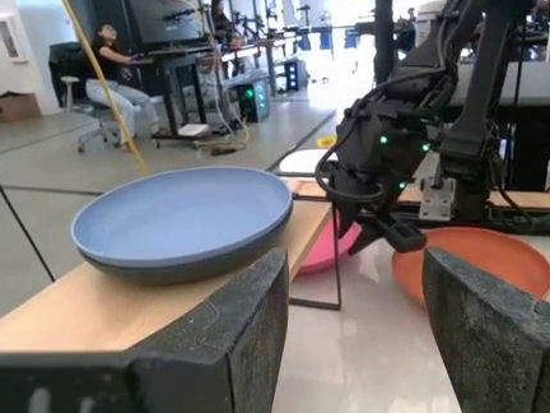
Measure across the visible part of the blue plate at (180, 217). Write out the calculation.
Physical size ~ 19.6 cm
Edges: (72, 239), (290, 197)
Size in pixels = sqrt((290 - 72)**2 + (239 - 197)**2) = 222 px
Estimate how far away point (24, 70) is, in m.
5.19
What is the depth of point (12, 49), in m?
5.09
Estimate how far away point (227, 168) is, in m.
0.48
